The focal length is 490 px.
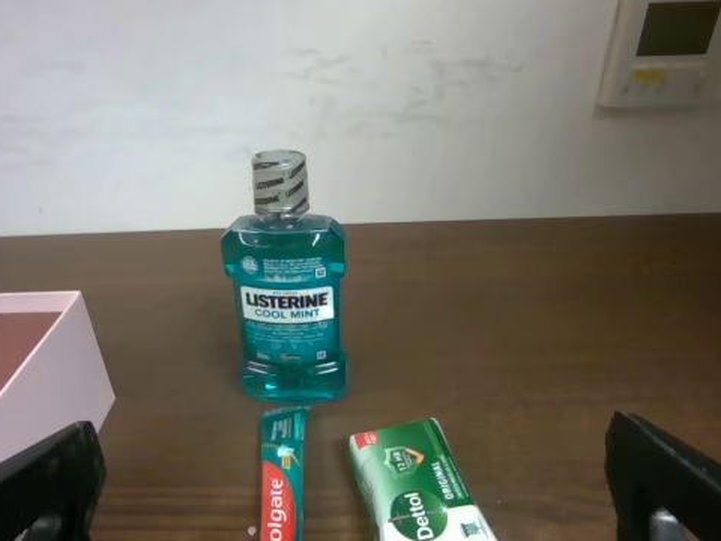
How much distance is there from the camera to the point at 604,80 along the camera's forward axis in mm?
573

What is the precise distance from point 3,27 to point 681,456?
2.157 ft

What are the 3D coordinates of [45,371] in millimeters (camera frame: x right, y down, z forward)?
(-171, 55, 255)

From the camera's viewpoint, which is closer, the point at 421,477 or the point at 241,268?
the point at 421,477

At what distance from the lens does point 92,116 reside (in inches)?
21.31

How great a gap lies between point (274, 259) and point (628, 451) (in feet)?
0.746

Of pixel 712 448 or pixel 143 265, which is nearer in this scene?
pixel 712 448

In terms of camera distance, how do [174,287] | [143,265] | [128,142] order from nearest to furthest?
[174,287], [143,265], [128,142]

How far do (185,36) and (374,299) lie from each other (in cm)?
34.7

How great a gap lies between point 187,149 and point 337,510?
0.451 meters

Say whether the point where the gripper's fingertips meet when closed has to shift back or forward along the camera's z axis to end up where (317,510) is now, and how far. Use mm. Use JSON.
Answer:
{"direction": "forward", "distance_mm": 178}

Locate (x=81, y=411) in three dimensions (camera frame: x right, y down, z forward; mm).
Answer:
(-174, 88, 294)

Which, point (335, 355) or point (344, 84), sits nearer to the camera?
point (335, 355)

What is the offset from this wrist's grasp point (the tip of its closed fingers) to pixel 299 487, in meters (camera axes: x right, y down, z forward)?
(-0.029, 0.086, 0.175)

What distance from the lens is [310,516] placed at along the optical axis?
26.9 cm

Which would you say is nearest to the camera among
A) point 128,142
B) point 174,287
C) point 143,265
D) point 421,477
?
point 421,477

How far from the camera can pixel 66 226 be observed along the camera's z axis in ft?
1.978

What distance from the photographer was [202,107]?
548mm

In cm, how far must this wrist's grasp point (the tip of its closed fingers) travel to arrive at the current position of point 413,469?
18.7

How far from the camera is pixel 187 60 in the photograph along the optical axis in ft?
1.715

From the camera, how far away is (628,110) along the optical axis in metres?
0.599

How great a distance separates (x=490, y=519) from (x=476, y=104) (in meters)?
0.456

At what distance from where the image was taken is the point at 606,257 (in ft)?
1.826

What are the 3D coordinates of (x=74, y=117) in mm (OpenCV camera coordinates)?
(-329, -175, 539)

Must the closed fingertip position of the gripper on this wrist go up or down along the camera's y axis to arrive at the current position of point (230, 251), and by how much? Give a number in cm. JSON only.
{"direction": "up", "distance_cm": 4.6}

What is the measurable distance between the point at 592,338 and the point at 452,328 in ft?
0.381

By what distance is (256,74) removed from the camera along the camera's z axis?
0.537 meters
